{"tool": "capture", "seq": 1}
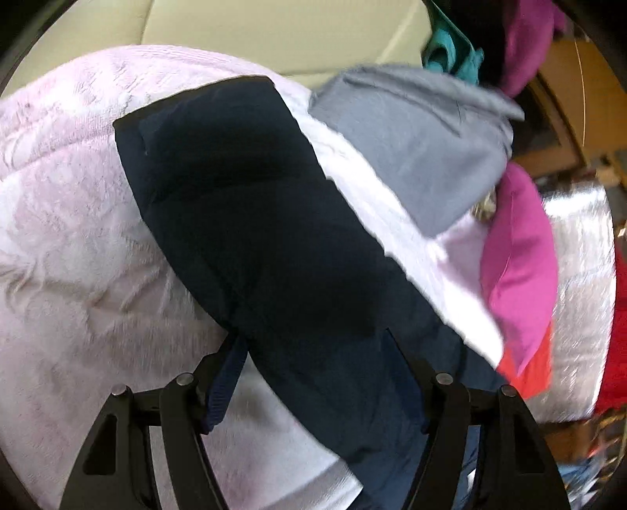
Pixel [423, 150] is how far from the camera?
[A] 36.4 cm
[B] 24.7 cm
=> [B] 24.7 cm
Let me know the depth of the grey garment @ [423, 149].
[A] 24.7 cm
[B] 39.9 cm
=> [A] 24.7 cm
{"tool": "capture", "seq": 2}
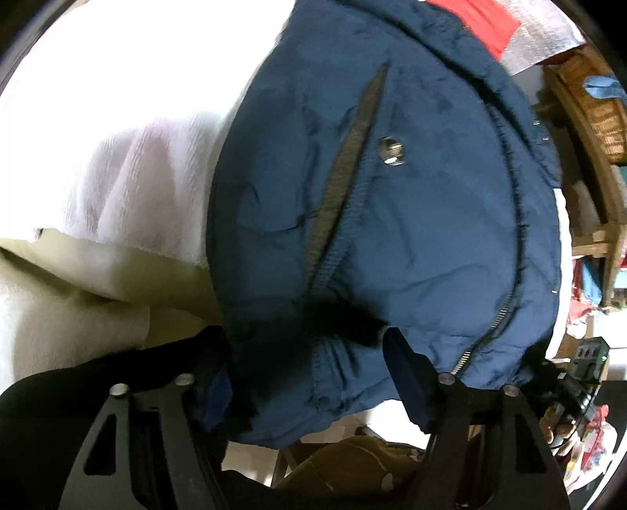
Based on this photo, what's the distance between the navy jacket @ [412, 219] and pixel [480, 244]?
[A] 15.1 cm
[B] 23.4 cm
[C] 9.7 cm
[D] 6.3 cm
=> [D] 6.3 cm
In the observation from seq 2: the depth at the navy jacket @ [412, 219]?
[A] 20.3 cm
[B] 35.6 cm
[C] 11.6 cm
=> [C] 11.6 cm
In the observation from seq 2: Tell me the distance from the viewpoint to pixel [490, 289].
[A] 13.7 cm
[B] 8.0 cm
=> [A] 13.7 cm
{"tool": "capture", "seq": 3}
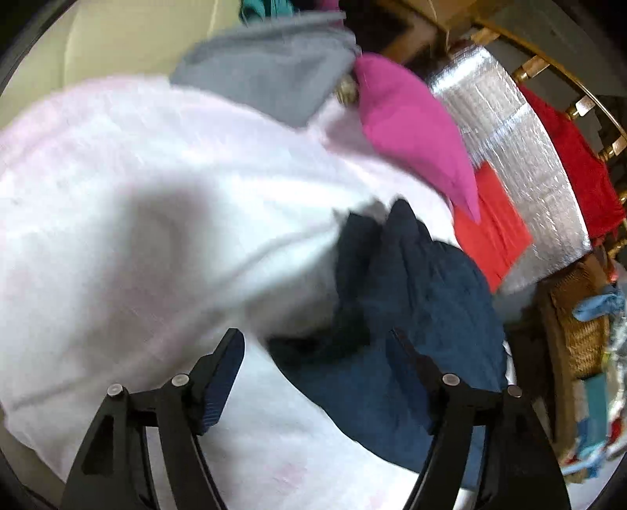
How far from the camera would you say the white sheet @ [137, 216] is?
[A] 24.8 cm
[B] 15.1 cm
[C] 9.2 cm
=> [B] 15.1 cm
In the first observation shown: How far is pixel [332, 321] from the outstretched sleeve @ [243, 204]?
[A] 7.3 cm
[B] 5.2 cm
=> [A] 7.3 cm
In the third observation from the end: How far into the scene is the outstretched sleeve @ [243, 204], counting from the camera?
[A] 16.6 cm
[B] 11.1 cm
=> [B] 11.1 cm
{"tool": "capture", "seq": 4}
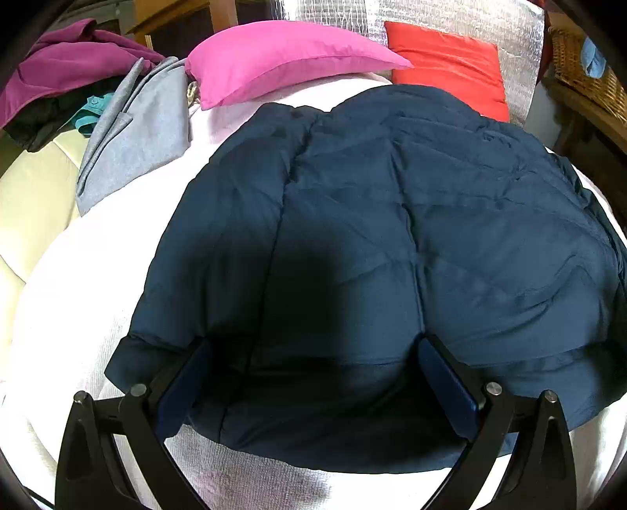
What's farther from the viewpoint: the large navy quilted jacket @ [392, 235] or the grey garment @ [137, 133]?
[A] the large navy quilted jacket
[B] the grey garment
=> [B] the grey garment
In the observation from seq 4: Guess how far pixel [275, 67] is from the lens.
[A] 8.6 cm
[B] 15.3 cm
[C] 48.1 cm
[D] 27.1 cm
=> [D] 27.1 cm
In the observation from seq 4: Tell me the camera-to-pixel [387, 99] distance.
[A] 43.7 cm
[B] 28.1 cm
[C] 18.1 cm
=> [C] 18.1 cm
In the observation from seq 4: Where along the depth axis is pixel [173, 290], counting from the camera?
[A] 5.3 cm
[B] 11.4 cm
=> [B] 11.4 cm
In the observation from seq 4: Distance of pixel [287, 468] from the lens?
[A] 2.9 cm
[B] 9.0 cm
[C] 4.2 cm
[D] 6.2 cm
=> [B] 9.0 cm
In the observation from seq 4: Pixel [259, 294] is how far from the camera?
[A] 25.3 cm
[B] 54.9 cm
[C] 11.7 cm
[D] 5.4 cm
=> [C] 11.7 cm
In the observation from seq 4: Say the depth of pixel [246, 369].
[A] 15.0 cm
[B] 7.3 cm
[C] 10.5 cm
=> [C] 10.5 cm
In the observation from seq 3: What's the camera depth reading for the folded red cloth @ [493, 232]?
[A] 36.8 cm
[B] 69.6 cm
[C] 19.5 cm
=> [B] 69.6 cm
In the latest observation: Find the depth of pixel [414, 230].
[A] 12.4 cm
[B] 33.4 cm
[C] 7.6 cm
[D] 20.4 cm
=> [A] 12.4 cm
